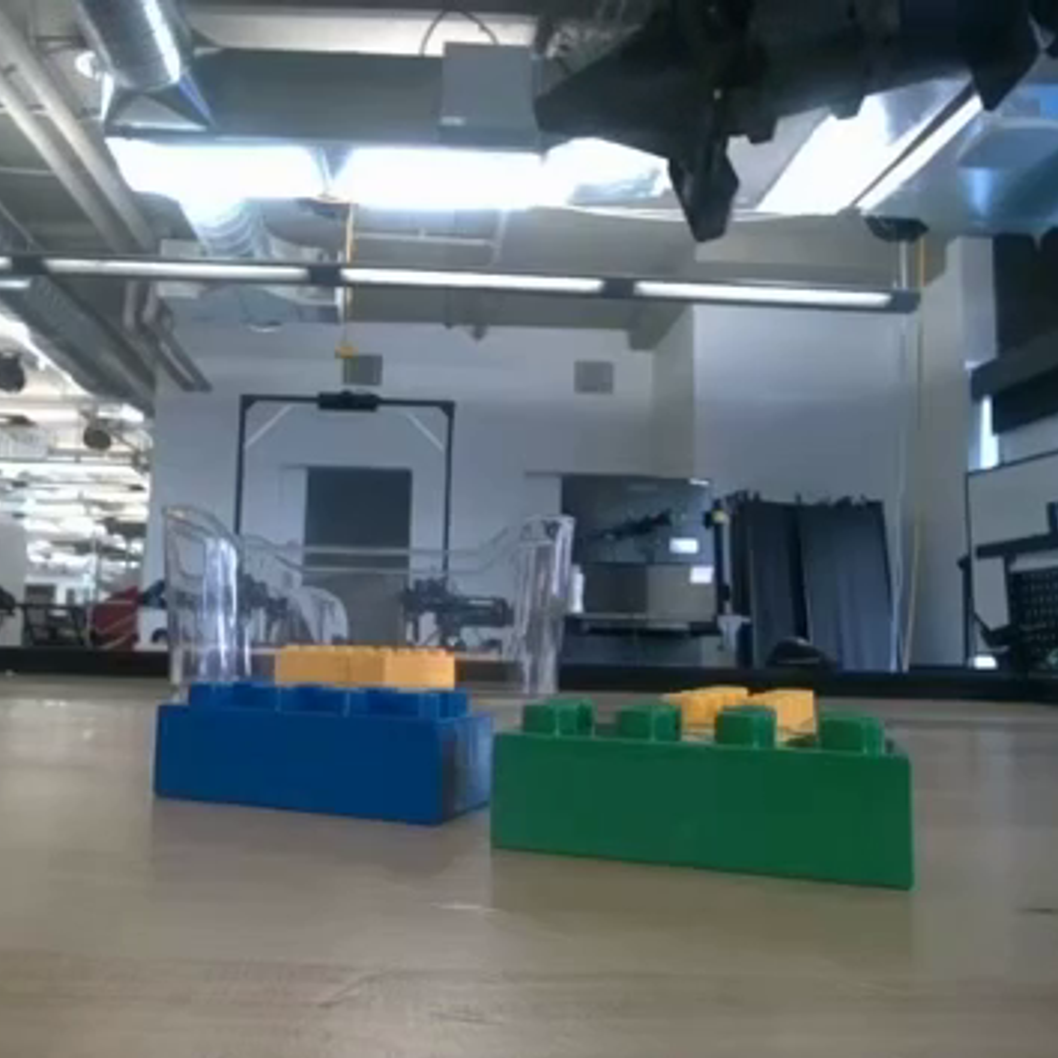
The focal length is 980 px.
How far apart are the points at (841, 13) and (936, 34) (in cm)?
4.5
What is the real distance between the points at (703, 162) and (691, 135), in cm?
5.7
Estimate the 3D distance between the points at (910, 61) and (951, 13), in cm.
2.3
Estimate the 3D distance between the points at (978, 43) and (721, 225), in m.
0.13
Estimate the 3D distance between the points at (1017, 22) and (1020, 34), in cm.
0.6
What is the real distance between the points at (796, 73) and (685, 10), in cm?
5.7
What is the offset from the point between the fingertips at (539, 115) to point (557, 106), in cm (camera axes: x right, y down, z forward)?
0.7, -0.1, -0.8
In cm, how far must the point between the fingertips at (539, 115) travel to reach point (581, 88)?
2.2
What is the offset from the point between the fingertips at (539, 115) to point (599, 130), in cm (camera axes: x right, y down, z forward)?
2.7, 0.8, -0.4
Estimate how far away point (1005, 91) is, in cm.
43.7
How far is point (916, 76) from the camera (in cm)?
44.1
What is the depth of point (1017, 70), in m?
0.42
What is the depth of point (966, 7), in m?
0.42
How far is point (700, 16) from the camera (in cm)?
41.4
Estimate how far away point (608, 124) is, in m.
0.45
